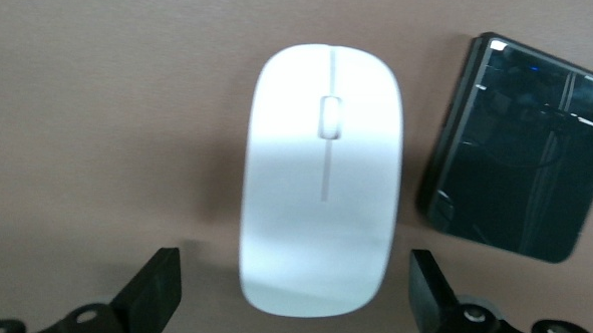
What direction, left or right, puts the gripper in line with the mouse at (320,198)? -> For the mouse at (320,198), it's right.
